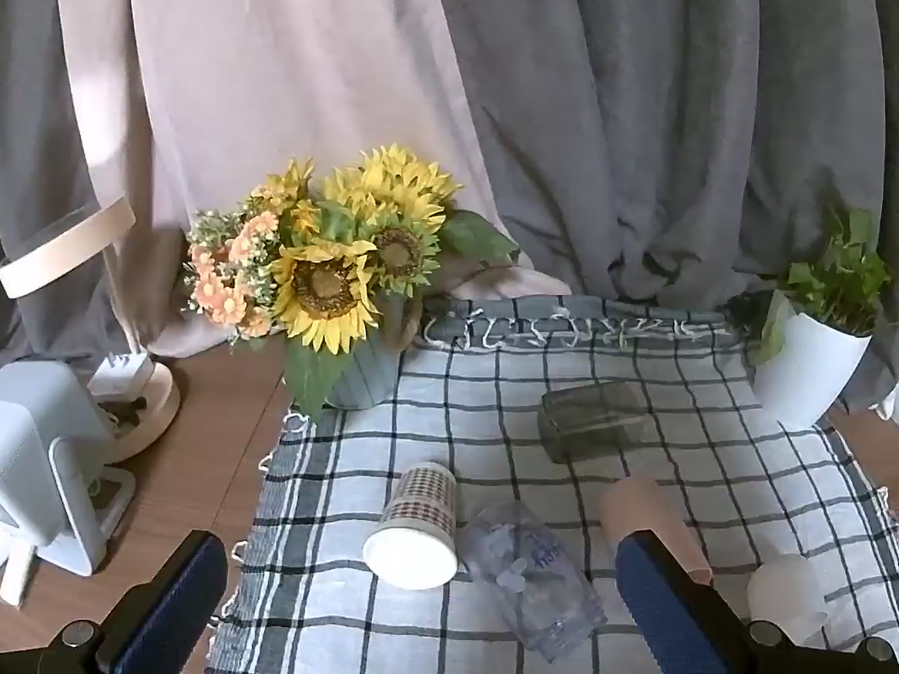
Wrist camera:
1. 0.05 m of clearance, enough for the patterned paper cup?
nope
2. how long is the patterned paper cup
0.101 m
3. Tell me the distance from the camera to the patterned paper cup.
0.344 m
